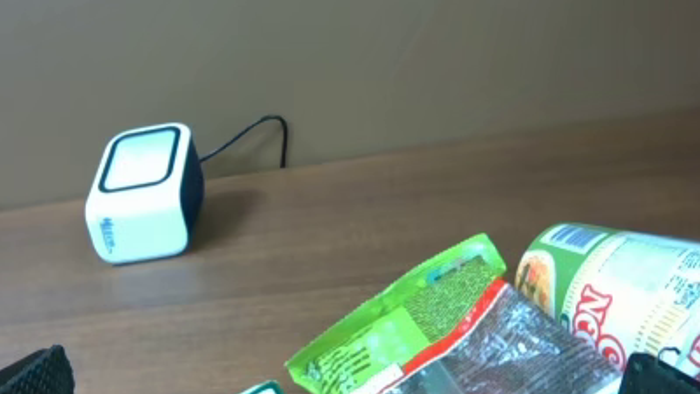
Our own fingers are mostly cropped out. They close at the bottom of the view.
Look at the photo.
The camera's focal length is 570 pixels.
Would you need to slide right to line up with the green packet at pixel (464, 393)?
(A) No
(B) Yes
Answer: B
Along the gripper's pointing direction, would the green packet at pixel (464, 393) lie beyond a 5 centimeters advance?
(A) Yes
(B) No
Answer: A
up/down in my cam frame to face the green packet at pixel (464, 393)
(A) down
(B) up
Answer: A
